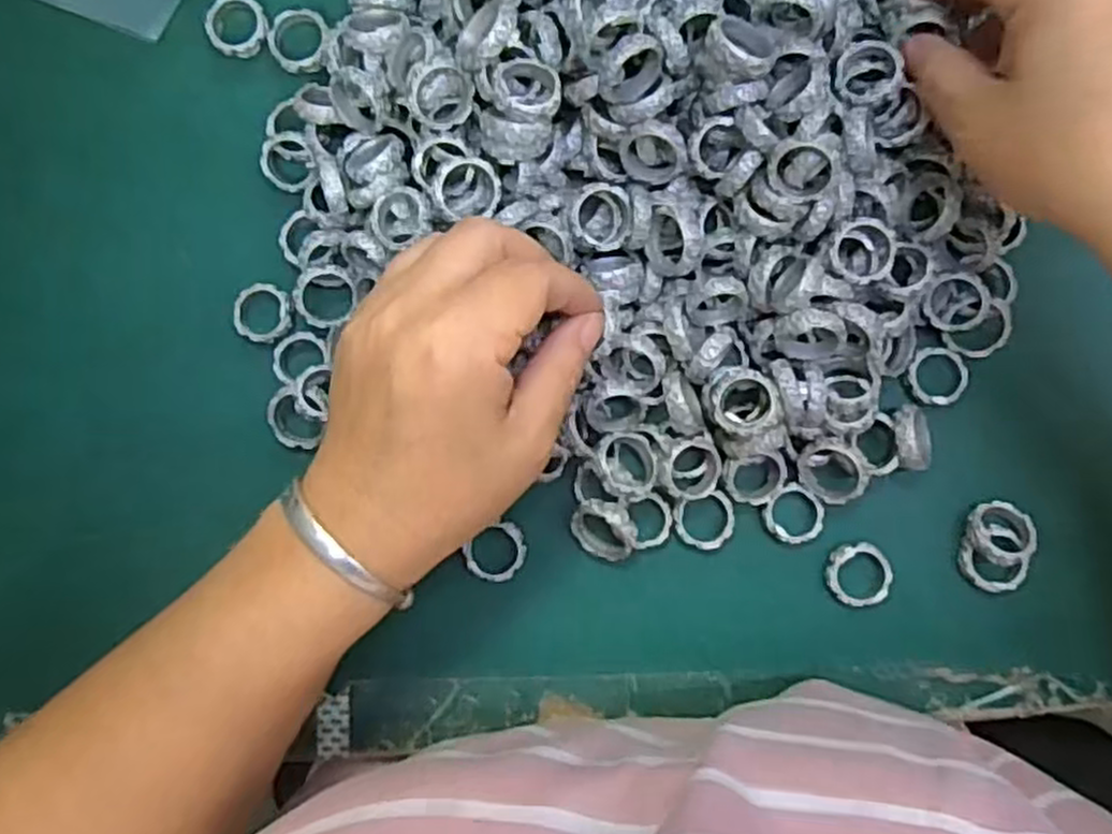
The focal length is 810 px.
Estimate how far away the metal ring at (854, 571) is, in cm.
31.8
